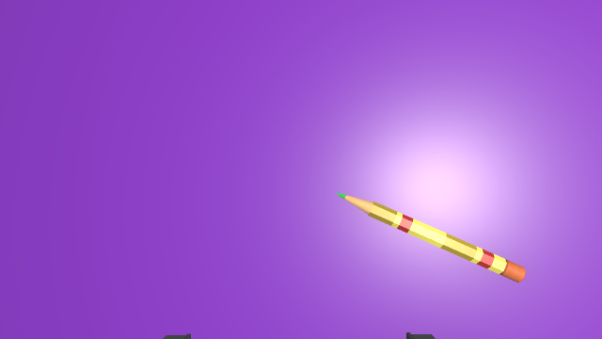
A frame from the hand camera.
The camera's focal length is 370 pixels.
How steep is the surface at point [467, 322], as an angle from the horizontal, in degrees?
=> 0
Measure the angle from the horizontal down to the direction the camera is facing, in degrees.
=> 80
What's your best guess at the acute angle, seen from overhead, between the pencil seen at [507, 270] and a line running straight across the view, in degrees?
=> 24
